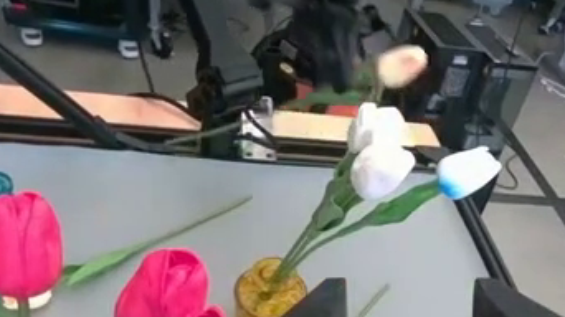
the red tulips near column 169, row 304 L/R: left
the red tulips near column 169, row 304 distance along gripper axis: 8.6 centimeters
